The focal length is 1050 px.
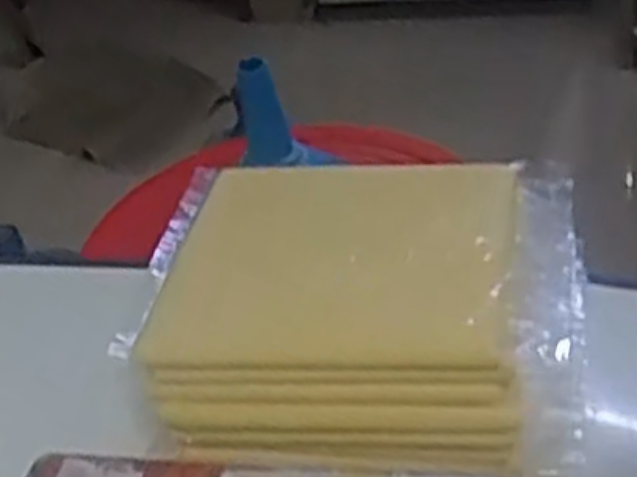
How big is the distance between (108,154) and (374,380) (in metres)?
2.142

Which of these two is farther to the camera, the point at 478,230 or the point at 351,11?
the point at 351,11

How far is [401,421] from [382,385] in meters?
0.031

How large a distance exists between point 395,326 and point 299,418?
88 millimetres

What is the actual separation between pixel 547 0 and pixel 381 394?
93.79 inches

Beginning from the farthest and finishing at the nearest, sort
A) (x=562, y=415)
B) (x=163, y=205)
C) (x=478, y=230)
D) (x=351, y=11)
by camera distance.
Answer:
(x=351, y=11)
(x=163, y=205)
(x=478, y=230)
(x=562, y=415)

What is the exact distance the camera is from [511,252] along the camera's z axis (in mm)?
749

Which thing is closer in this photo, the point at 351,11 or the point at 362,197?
the point at 362,197

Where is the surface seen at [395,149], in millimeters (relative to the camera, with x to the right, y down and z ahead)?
(113, -131, 1545)

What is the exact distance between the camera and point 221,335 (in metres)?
0.673

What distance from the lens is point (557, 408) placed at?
644mm

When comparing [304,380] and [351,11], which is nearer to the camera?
[304,380]

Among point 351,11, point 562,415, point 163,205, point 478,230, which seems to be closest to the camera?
point 562,415

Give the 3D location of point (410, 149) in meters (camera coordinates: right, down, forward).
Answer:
(0.138, -0.133, 1.569)

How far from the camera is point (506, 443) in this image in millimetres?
660

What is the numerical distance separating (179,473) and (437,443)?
6.36 inches

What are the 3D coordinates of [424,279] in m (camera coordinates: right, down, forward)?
(0.073, 0.028, 0.719)

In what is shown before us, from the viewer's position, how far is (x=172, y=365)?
68.3cm

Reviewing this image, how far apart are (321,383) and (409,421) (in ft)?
0.198

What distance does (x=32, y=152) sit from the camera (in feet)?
9.255

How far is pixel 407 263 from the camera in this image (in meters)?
0.745

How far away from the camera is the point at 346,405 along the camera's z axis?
2.201ft

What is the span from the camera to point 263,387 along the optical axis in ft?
2.221
